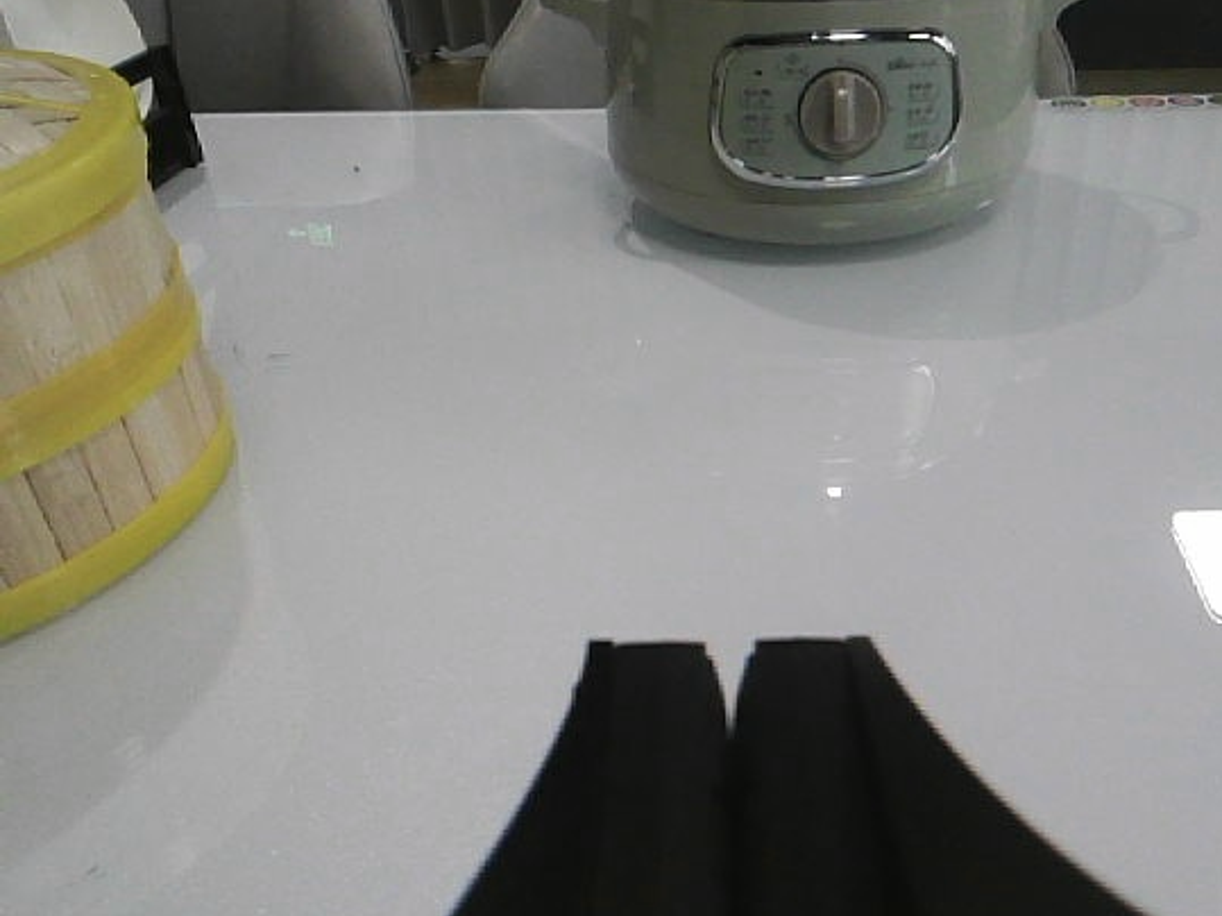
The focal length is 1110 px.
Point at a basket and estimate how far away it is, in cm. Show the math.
Location: (114, 402)
Edge pixels: (116, 78), (116, 579)
Span in pixels = 579 - 78 = 501 px
Physical span ≈ 17.9 cm
Distance = focal length * physical span / span in pixels = 1110 * 17.9 / 501 = 39.7 cm
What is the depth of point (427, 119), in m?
0.840
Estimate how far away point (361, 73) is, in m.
0.890
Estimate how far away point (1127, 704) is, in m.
0.328
